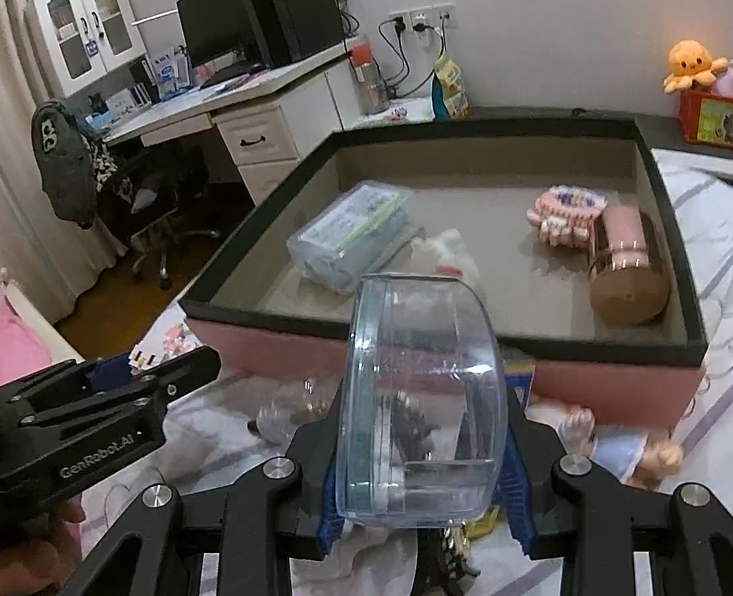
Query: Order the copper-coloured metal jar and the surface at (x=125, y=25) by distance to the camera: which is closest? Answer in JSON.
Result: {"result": "copper-coloured metal jar"}
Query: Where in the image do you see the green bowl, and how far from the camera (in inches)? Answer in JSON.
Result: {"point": null, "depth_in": null}
